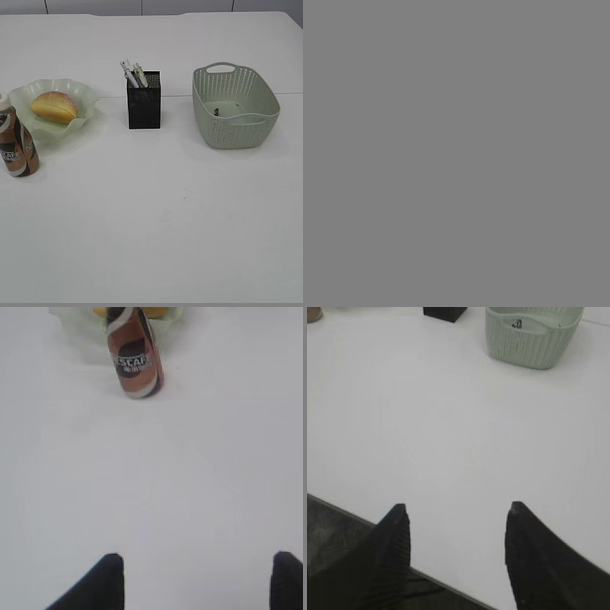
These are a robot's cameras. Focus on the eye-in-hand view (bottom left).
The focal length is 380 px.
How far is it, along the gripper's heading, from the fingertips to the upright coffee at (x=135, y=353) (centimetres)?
36.4 cm
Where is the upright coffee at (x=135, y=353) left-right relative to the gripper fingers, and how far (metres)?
left 0.067 m
